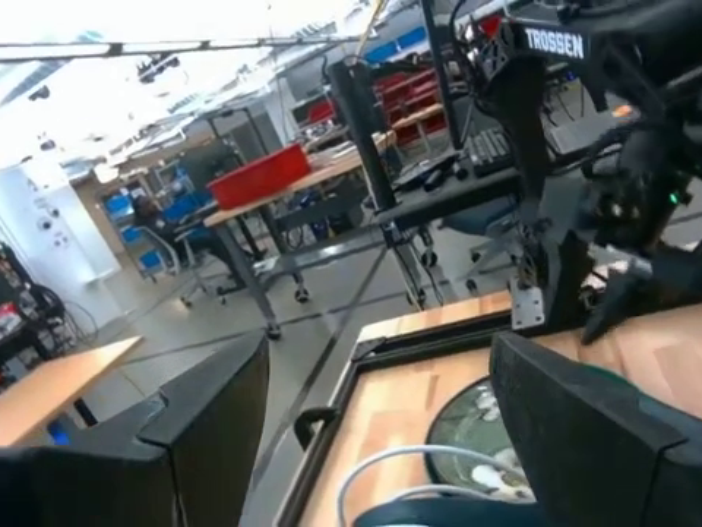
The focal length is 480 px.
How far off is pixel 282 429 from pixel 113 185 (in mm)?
4343

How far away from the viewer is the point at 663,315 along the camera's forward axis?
0.661m

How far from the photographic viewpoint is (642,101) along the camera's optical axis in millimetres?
360

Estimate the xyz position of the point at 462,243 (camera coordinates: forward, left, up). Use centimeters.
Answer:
(360.9, -84.1, 14.8)

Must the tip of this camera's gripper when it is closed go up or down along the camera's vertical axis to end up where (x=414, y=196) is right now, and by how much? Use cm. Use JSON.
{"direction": "up", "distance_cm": 19.8}

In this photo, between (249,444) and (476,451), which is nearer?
(249,444)

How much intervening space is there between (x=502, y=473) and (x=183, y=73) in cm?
563.6

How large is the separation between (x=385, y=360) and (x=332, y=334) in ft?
7.555

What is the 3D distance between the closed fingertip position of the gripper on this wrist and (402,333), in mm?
830

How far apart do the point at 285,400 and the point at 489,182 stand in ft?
6.169

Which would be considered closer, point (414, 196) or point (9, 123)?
point (414, 196)

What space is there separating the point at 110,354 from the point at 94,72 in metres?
4.432

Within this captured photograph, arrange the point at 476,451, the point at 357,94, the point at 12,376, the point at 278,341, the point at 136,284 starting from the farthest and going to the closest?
the point at 136,284
the point at 278,341
the point at 12,376
the point at 357,94
the point at 476,451

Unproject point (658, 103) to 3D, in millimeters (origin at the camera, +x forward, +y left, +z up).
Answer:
(346, -222, 116)

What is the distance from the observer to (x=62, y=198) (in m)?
5.320

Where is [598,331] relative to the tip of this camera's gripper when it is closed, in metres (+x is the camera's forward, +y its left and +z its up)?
(0.290, -0.200, -0.037)

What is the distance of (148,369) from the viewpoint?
3846mm

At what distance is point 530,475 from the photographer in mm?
90

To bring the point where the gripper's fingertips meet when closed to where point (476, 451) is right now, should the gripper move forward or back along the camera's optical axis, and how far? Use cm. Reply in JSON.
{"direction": "forward", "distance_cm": 43.2}

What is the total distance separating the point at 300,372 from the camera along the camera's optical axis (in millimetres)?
2819

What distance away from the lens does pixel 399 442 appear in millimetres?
654

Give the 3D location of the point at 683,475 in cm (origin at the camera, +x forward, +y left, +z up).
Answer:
(5.6, -3.9, -2.5)

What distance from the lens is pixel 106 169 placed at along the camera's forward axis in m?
5.434

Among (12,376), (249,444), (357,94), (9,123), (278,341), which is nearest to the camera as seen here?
(249,444)

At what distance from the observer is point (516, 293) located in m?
0.841

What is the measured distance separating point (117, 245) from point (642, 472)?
6233 mm
